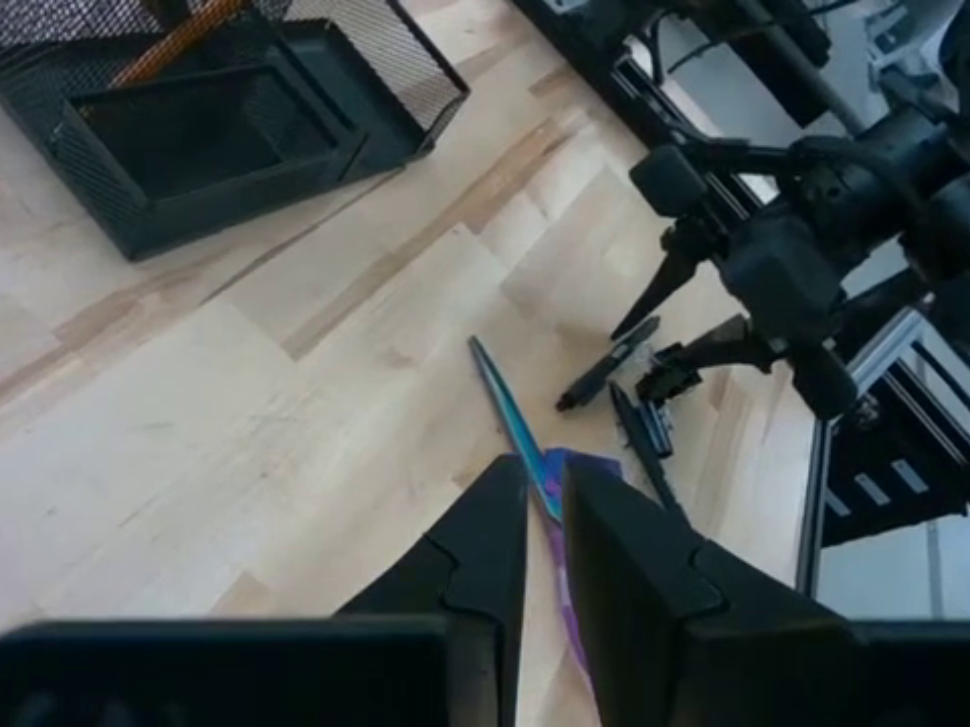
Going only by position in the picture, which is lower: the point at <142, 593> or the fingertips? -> the point at <142, 593>
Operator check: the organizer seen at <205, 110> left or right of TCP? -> left
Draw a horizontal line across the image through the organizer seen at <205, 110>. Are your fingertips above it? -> no
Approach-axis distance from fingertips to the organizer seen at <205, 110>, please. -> 9.0 in
